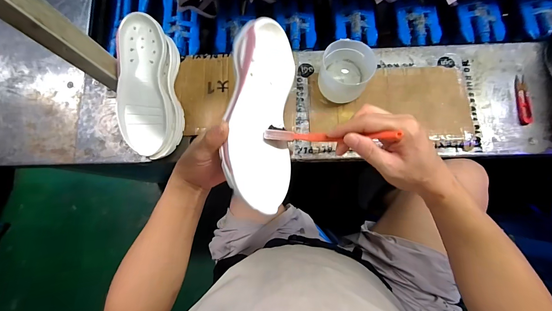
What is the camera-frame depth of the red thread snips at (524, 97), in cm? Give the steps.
Opposite edges: (518, 75), (525, 125)
Real span parallel to the image plane ≈ 10.0 cm
Span in the image = sqrt((525 - 518)^2 + (125 - 75)^2) = 50 px
Focal length ≈ 260 px
Depth = focal length * real span / span in the image = 260 * 10.0 / 50 = 52.0 cm
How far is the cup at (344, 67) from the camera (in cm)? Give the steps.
Opposite edges: (346, 38), (346, 103)
Real span parallel to the image plane ≈ 12.3 cm
Span in the image = 103 - 38 = 65 px
Depth = focal length * real span / span in the image = 260 * 12.3 / 65 = 49.2 cm
